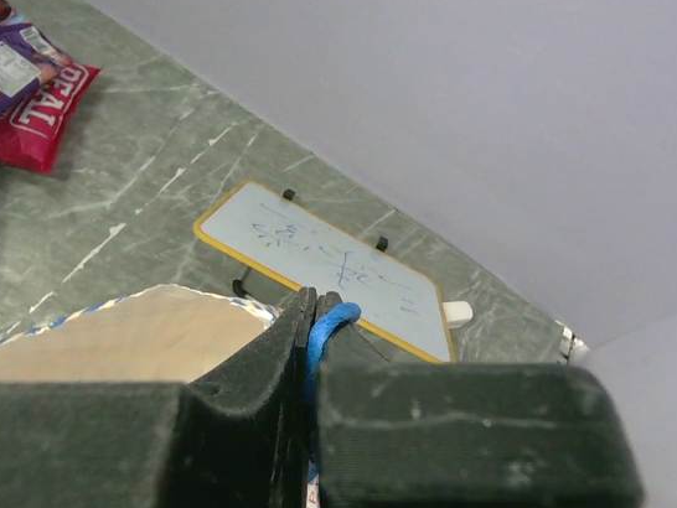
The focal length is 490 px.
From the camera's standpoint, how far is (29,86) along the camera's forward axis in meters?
0.548

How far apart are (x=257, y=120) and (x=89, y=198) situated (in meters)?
0.273

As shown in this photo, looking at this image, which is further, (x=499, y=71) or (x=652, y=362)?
(x=652, y=362)

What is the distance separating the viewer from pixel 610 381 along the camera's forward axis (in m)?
0.683

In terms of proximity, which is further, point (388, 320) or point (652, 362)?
point (652, 362)

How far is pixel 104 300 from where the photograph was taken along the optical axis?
1.763ft

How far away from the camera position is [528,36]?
50.3 cm

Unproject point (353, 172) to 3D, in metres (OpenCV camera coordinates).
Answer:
(0.024, -0.125, 0.748)

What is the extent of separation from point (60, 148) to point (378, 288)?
43.3cm

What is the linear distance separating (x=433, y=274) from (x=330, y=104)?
0.287 m

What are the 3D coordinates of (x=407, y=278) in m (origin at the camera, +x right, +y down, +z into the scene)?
(0.090, 0.031, 0.644)

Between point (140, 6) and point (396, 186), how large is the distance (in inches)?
18.26

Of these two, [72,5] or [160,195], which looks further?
[72,5]

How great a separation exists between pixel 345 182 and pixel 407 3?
0.279m

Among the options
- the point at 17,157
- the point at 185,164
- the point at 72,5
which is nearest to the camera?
the point at 17,157

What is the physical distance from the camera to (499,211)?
67.8cm

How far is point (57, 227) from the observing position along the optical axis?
0.555 m

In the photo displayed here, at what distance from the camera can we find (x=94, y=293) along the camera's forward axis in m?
0.536

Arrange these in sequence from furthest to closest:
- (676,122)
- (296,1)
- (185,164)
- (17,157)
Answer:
(185,164), (296,1), (17,157), (676,122)

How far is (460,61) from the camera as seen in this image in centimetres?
55.4

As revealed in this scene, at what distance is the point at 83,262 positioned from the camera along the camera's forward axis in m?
0.547

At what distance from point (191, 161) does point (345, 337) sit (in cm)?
61.8

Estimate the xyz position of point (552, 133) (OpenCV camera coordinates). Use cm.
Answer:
(25.1, -14.2, 56.5)
